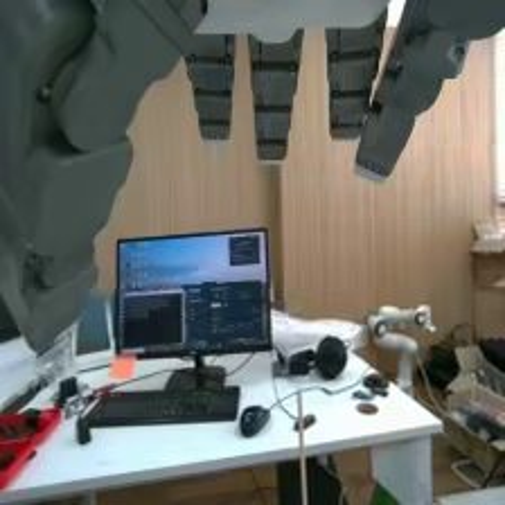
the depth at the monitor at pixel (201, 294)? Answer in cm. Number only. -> 108.4
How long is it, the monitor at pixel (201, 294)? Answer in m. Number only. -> 0.534
